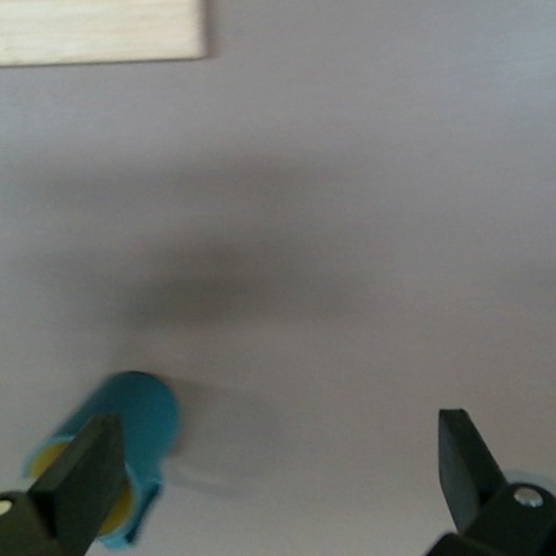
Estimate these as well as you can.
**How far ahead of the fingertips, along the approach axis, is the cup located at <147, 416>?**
Around 21.6 centimeters to go.

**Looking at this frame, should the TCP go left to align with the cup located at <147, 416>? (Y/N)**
Y

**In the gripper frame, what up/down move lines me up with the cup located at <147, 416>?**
The gripper should go 10.5 centimeters down.

